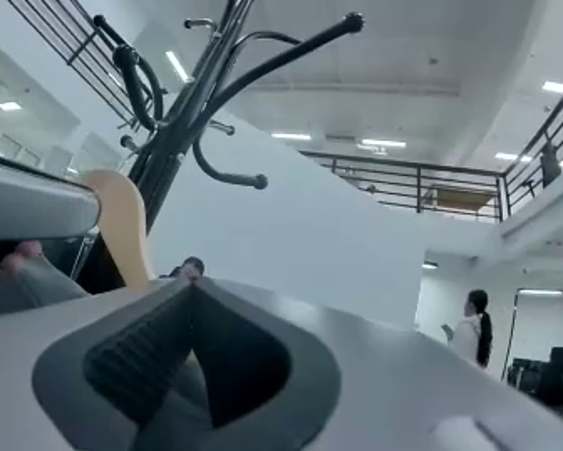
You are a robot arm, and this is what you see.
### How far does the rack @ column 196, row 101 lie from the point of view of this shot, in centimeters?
~26.9 centimeters

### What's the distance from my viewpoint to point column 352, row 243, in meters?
~2.414 meters

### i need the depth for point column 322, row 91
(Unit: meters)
~5.435 meters

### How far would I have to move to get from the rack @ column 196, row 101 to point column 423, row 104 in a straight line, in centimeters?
~636.8 centimeters

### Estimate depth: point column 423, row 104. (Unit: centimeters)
~515.5 centimeters

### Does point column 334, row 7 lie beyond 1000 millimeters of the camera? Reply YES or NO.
YES

